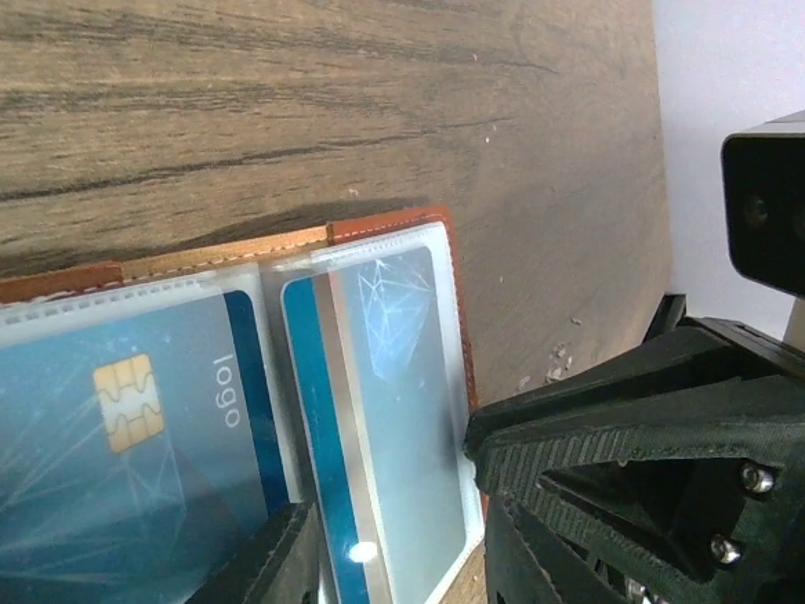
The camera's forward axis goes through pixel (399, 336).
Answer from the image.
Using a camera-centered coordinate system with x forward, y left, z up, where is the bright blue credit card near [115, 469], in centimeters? (6.9, 3.6, -1.7)
